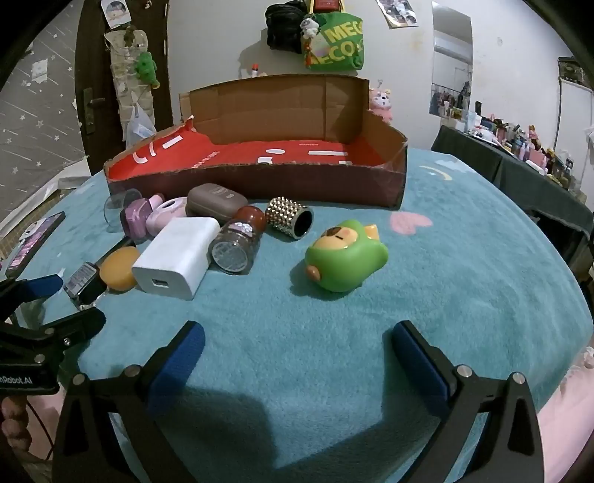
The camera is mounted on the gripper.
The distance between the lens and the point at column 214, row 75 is 1.055 metres.
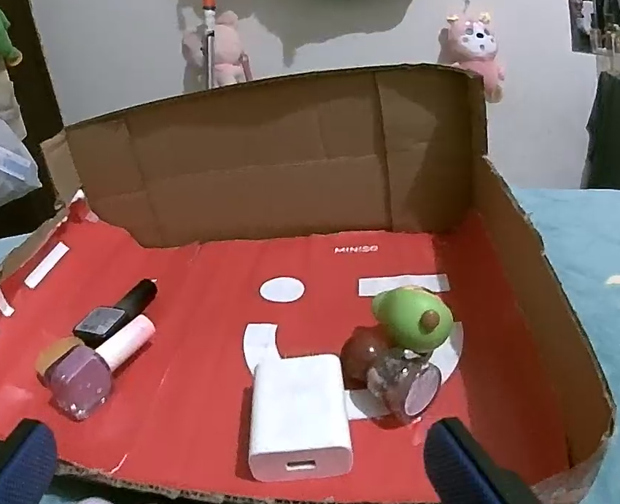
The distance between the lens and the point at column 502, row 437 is 0.187 metres.
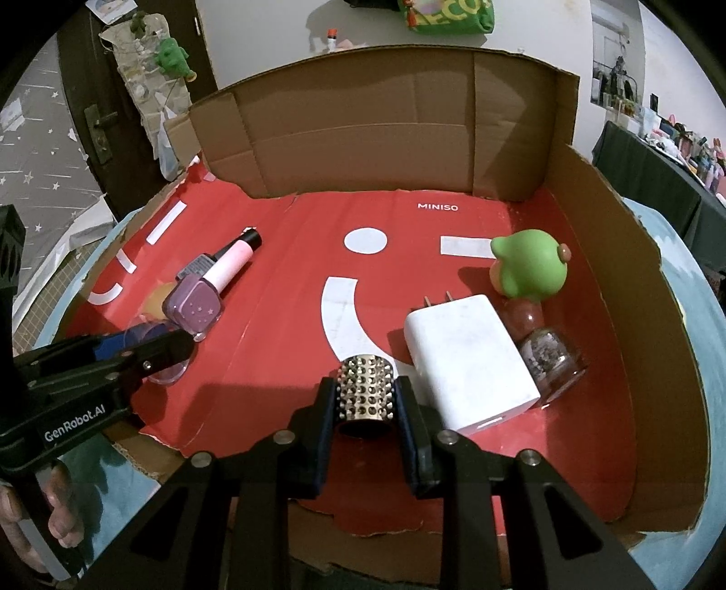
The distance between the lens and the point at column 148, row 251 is 0.198 metres.
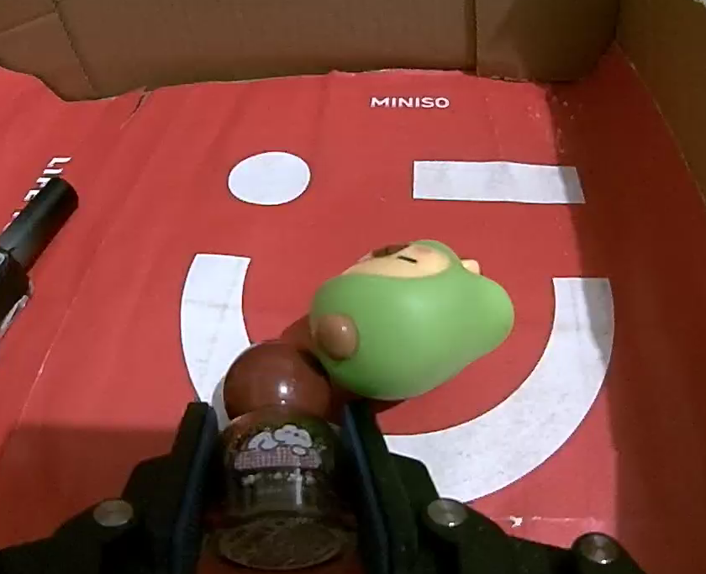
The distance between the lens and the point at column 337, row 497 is 0.094 metres.
